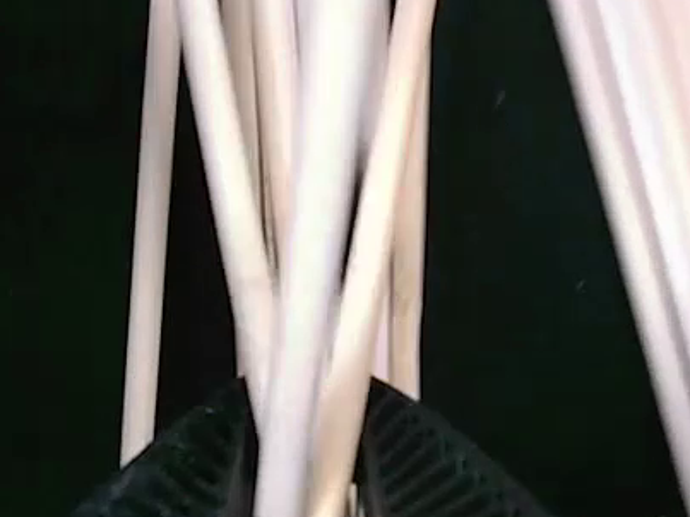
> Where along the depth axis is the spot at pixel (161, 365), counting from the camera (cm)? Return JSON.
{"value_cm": 14}
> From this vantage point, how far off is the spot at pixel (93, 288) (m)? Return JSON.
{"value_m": 0.14}
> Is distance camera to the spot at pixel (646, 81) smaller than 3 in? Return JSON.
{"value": false}
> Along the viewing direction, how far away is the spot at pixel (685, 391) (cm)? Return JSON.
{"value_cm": 15}
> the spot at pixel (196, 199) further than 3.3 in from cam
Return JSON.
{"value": true}
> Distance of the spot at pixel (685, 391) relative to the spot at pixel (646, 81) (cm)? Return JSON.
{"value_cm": 6}
